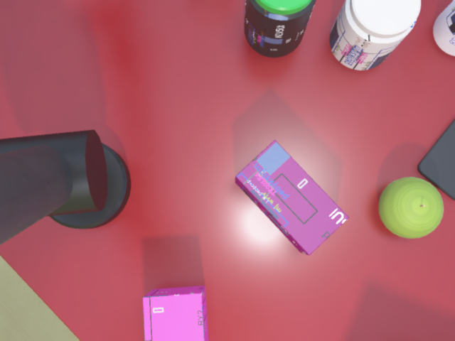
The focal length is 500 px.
1. How far off is pixel (316,238) from whoever took this picture, in cm?
57.7 centimetres
2. If you measured straight from pixel (389,203) to the box at (290,198) with a ruler, what would you get, in cm?
12.3 centimetres
3. Quick check: how far is pixel (316,238) from pixel (164,280), in cm?
20.7 centimetres
4. Find the depth of the box at (290,198). Answer in cm.
58.2 centimetres
5. Is the distance from the camera to pixel (164,280) smaller than the distance from the camera to pixel (21,192)? Reply YES or NO.
NO
6. quick check: pixel (305,274) or pixel (371,8) closer to cam?
pixel (371,8)
7. What's the range from the camera to pixel (305,160), in cm?
66.6 centimetres
8. What's the depth of pixel (389,203) in this frame, in cm?
60.4 centimetres
